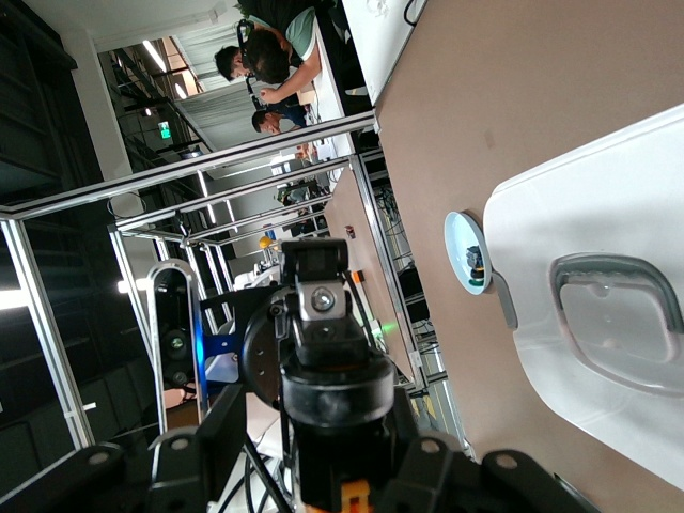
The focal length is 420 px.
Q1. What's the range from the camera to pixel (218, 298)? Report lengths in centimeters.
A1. The depth of pixel (218, 298) is 28.4 centimeters.

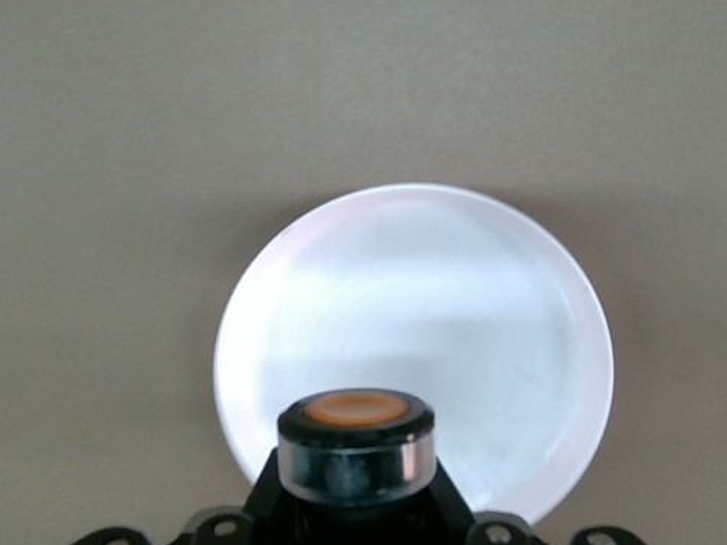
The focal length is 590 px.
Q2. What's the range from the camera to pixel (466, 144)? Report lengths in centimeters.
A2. The depth of pixel (466, 144) is 26.8 centimeters.

